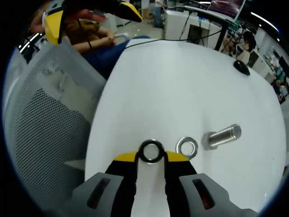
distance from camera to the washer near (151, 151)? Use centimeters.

12.9

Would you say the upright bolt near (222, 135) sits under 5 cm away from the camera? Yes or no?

No

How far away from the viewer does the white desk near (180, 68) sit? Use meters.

0.208

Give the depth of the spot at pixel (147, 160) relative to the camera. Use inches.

4.6

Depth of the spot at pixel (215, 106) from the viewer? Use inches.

6.2

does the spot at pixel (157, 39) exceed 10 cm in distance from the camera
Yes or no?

Yes

